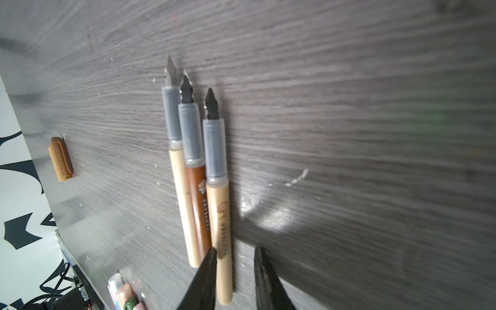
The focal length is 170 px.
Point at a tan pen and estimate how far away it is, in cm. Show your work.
Position in the image: (214, 130)
Edge pixels: (207, 197), (228, 196)
Size in the image = √((228 - 207)² + (197 - 196)²) = 21 px
True size ≈ 1.1 cm
Distance from the camera = focal length × true size / size in the image = 170 × 1.1 / 21 = 8.9 cm
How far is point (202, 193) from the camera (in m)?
0.10
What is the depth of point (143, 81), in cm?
11.7
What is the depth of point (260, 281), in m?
0.07
